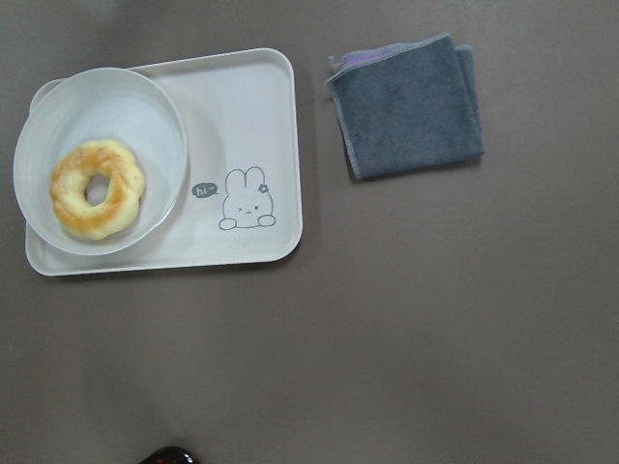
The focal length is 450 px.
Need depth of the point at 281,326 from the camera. 0.435 m
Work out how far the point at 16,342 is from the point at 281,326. 0.298 m
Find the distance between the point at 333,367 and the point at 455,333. 0.116 m
